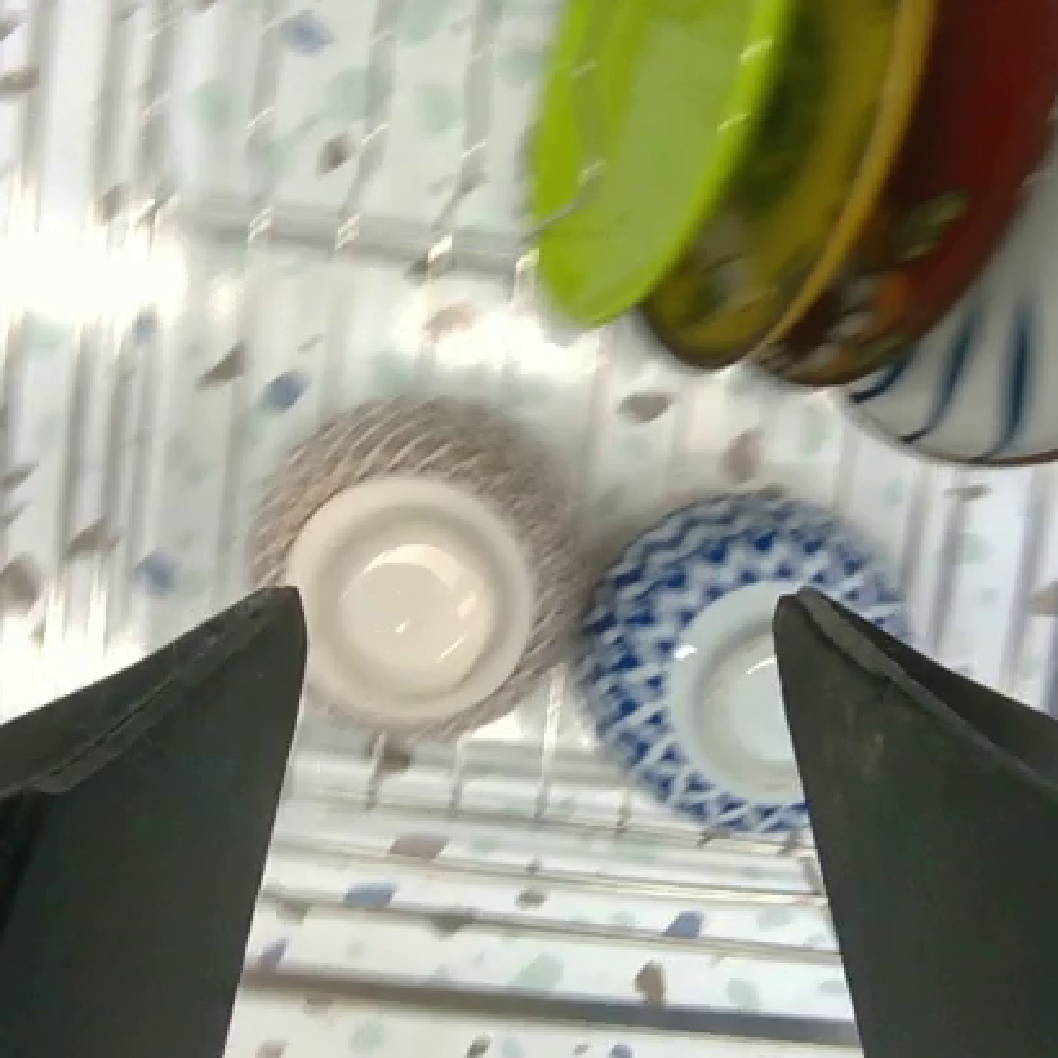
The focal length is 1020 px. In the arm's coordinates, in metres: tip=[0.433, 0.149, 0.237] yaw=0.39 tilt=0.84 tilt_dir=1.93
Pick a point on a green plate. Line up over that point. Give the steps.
Green plate: pixel (664, 65)
Spot straight below the gripper: (524, 527)
Offset right in the picture ≈ 0.036 m
Offset up in the picture ≈ 0.122 m
Picture right, in the arm's axes = (cos(yaw), sin(yaw)) = (cos(0.39), sin(0.39)) = (0.925, 0.380)
Picture up, in the arm's axes = (-sin(yaw), cos(yaw)) = (-0.380, 0.925)
Move = offset right × picture right + offset up × picture up = 0.036 × (0.925, 0.380) + 0.122 × (-0.380, 0.925) = (-0.013, 0.127) m
Goal = tip + move = (0.433, 0.149) + (-0.013, 0.127) = (0.420, 0.276) m
Length of the move = √((-0.013)² + 0.127²) = 0.128 m
Already lined up (within 0.02 m)? 0.128 ≥ 0.02, so no
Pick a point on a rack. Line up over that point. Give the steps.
Rack: pixel (205, 259)
Spot straight below the gripper: (524, 527)
Offset right in the picture ≈ -0.113 m
Offset up in the picture ≈ 0.091 m
Picture right, in the arm's axes = (cos(yaw), sin(yaw)) = (cos(0.39), sin(0.39)) = (0.925, 0.380)
Picture up, in the arm's axes = (-sin(yaw), cos(yaw)) = (-0.380, 0.925)
Move = offset right × picture right + offset up × picture up = -0.113 × (0.925, 0.380) + 0.091 × (-0.380, 0.925) = (-0.139, 0.041) m
Goal = tip + move = (0.433, 0.149) + (-0.139, 0.041) = (0.294, 0.190) m
Length of the move = √((-0.139)² + 0.041²) = 0.145 m
Already lined up (within 0.02 m)? 0.145 ≥ 0.02, so no
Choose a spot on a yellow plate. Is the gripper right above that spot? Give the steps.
Yellow plate: pixel (778, 241)
Spot straight below the gripper: (524, 527)
Offset right in the picture ≈ 0.068 m
Offset up in the picture ≈ 0.079 m
Picture right, in the arm's axes = (cos(yaw), sin(yaw)) = (cos(0.39), sin(0.39)) = (0.925, 0.380)
Picture up, in the arm's axes = (-sin(yaw), cos(yaw)) = (-0.380, 0.925)
Move = offset right × picture right + offset up × picture up = 0.068 × (0.925, 0.380) + 0.079 × (-0.380, 0.925) = (0.033, 0.099) m
Goal = tip + move = (0.433, 0.149) + (0.033, 0.099) = (0.466, 0.248) m
Length of the move = √(0.033² + 0.099²) = 0.104 m
Lined up (within 0.02 m)? 0.104 ≥ 0.02, so no
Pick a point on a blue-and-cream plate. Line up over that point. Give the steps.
Blue-and-cream plate: pixel (682, 687)
Spot straight below the gripper: (524, 527)
Offset right in the picture ≈ 0.047 m
Offset up in the picture ≈ -0.049 m
Picture right, in the arm's axes = (cos(yaw), sin(yaw)) = (cos(0.39), sin(0.39)) = (0.925, 0.380)
Picture up, in the arm's axes = (-sin(yaw), cos(yaw)) = (-0.380, 0.925)
Move = offset right × picture right + offset up × picture up = 0.047 × (0.925, 0.380) + (-0.049) × (-0.380, 0.925) = (0.062, -0.027) m
Goal = tip + move = (0.433, 0.149) + (0.062, -0.027) = (0.495, 0.122) m
Length of the move = √(0.062² + (-0.027)²) = 0.068 m
Already lined up (within 0.02 m)? 0.068 ≥ 0.02, so no
